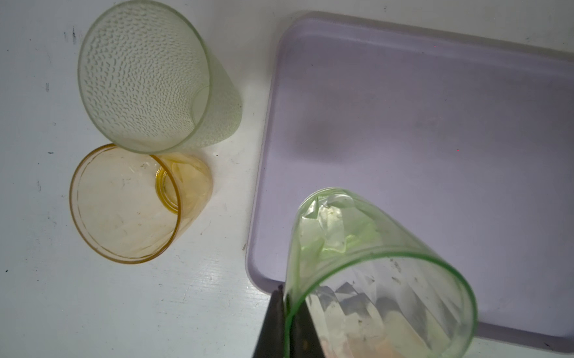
Question: Find which of the spot at x=64, y=221 and the spot at x=381, y=39 lies farther from the camera.
Answer: the spot at x=64, y=221

Question: Farther one, the spot at x=109, y=16 or the spot at x=484, y=54?
Answer: the spot at x=484, y=54

Question: Need depth of the spot at x=489, y=215 from the camera. In cm, please. Round it.
Answer: 23 cm

Question: What is the direct line distance between the spot at x=489, y=215 and the spot at x=417, y=163, in cm? Round it.
Answer: 9 cm

Question: Estimate the distance from the camera to the spot at x=417, y=163. In cm, please. Round it.
Answer: 23 cm

